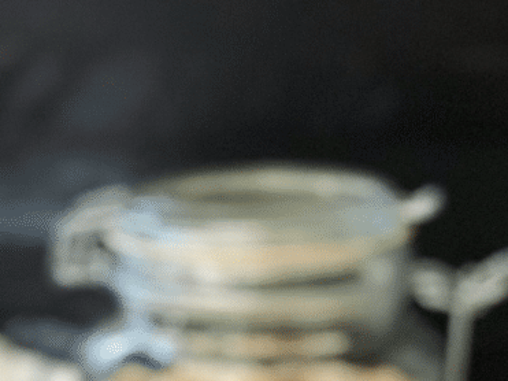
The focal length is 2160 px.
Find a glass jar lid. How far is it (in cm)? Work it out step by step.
Position in the image: (240, 225)
Edge pixels: (56, 239), (437, 211)
Size in the image = √((437 - 56)² + (239 - 211)²) = 382 px
True size ≈ 12.0 cm
Distance = focal length · true size / size in the image = 2160 · 12.0 / 382 = 67.9 cm
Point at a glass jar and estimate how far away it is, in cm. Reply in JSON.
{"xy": [241, 335], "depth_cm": 68.3}
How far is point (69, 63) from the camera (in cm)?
94.2
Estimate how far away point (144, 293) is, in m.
0.686
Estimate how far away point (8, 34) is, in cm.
94.0
